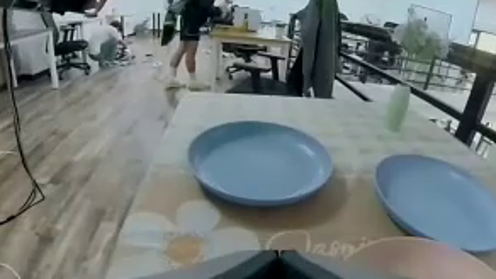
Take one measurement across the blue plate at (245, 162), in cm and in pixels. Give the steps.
Physical size ≈ 24.5 cm
Opposite edges: (191, 164), (332, 164)
Apparent size = 332 - 191 = 141 px
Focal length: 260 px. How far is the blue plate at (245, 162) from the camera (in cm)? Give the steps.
Distance = focal length * physical size / apparent size = 260 * 24.5 / 141 = 45.2 cm
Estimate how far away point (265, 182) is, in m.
0.42
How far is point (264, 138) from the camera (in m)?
0.53
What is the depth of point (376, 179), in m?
0.42
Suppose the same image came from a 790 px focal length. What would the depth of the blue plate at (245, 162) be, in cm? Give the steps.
Distance = focal length * physical size / apparent size = 790 * 24.5 / 141 = 137.3 cm
